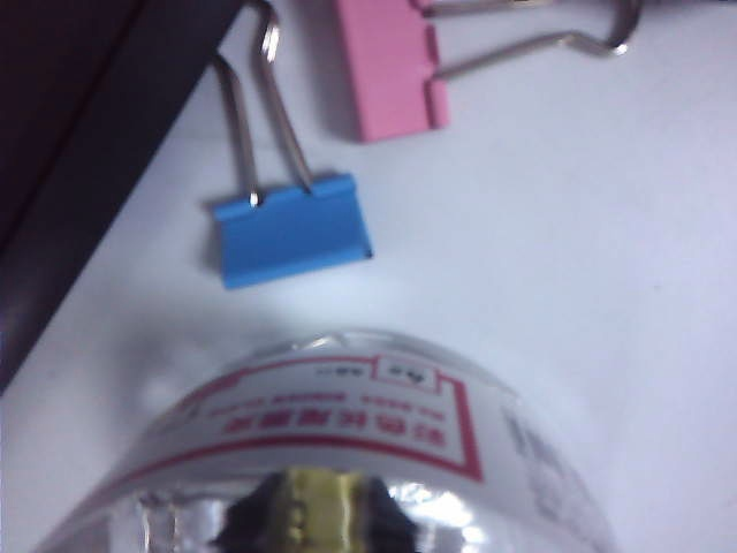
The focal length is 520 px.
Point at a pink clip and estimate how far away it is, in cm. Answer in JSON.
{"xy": [389, 40], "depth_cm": 7.9}
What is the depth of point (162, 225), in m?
0.09
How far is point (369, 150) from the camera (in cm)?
8.8
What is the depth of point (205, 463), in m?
0.08
